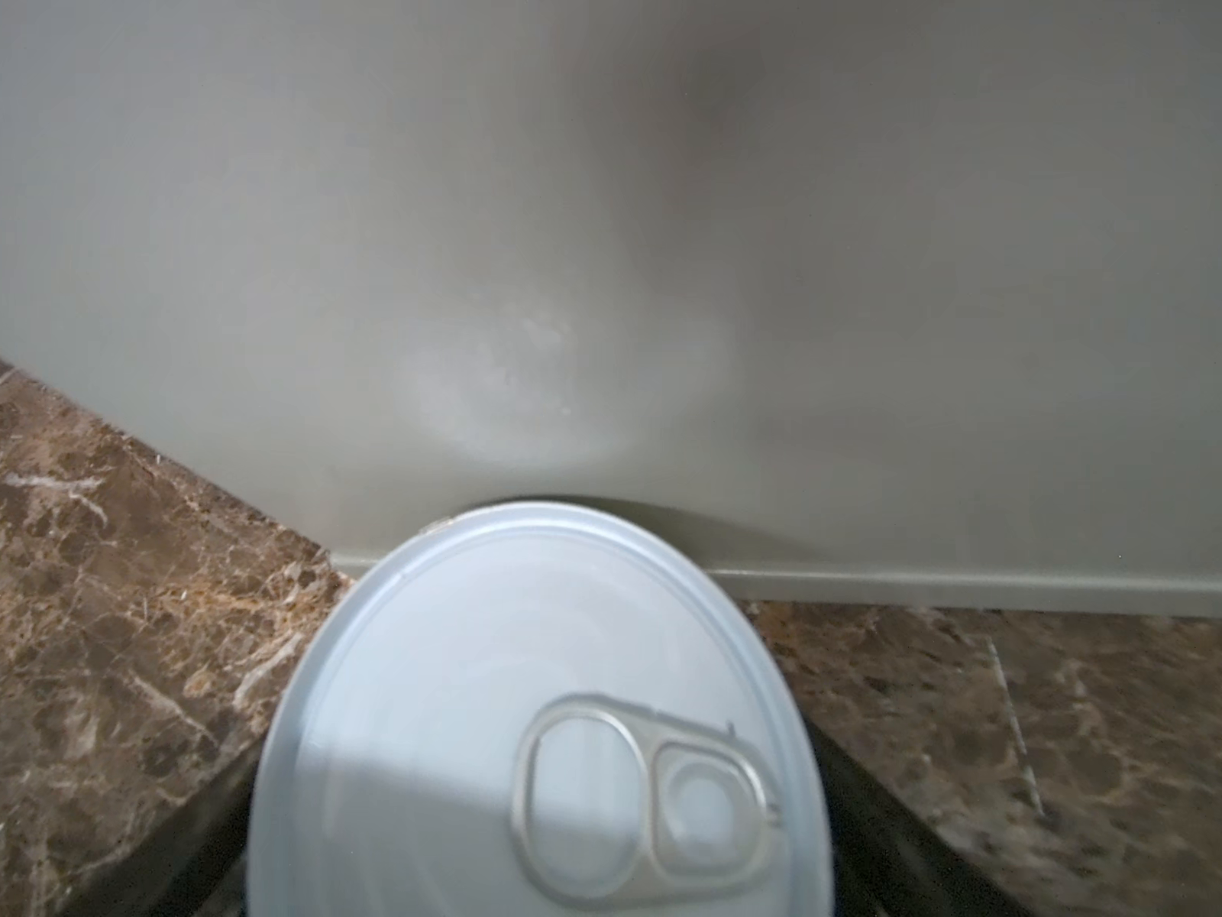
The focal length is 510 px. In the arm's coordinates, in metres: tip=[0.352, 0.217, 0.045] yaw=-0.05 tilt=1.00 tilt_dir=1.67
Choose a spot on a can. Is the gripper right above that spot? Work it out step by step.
Can: pixel (537, 743)
Where the gripper would land: (534, 745)
Offset right in the picture ≈ 0.007 m
Offset up in the picture ≈ -0.001 m
Picture right, in the arm's axes = (cos(yaw), sin(yaw)) = (cos(-0.05), sin(-0.05)) = (0.999, -0.050)
Picture up, in the arm's axes = (-sin(yaw), cos(yaw)) = (0.050, 0.999)
Move = offset right · picture right + offset up · picture up = 0.007 · (0.999, -0.050) + (-0.001) · (0.050, 0.999) = (0.007, -0.001) m
Target = tip + move = (0.352, 0.217) + (0.007, -0.001) = (0.359, 0.216) m
Distance to move = √(0.007² + (-0.001)²) = 0.007 m
Lined up (within 0.02 m)? 0.007 < 0.02, so yes
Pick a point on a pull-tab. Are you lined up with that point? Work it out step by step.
Pull-tab: pixel (644, 813)
Where the gripper would land: (534, 745)
Offset right in the picture ≈ 0.020 m
Offset up in the picture ≈ -0.008 m
Picture right, in the arm's axes = (cos(yaw), sin(yaw)) = (cos(-0.05), sin(-0.05)) = (0.999, -0.050)
Picture up, in the arm's axes = (-sin(yaw), cos(yaw)) = (0.050, 0.999)
Move = offset right · picture right + offset up · picture up = 0.020 · (0.999, -0.050) + (-0.008) · (0.050, 0.999) = (0.020, -0.009) m
Target = tip + move = (0.352, 0.217) + (0.020, -0.009) = (0.372, 0.208) m
Distance to move = √(0.020² + (-0.009)²) = 0.022 m
Lined up (within 0.02 m)? 0.022 ≥ 0.02, so no
